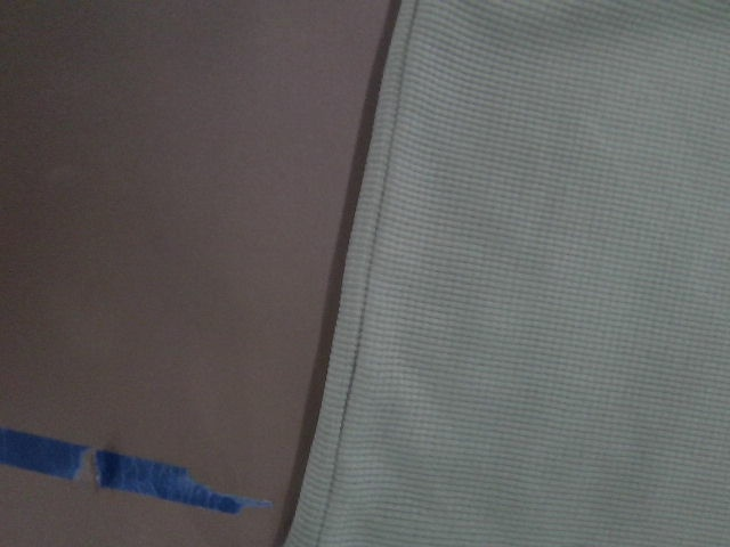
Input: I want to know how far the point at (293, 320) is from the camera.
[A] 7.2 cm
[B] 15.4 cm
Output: B
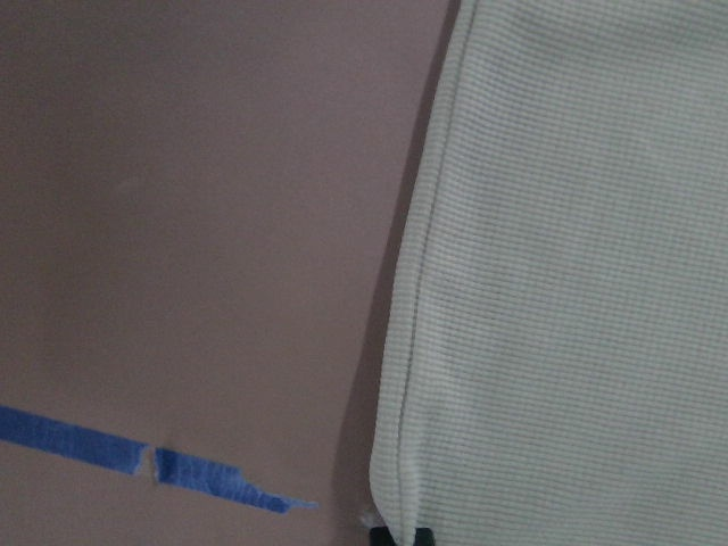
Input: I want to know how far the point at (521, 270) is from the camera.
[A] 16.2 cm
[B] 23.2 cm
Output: A
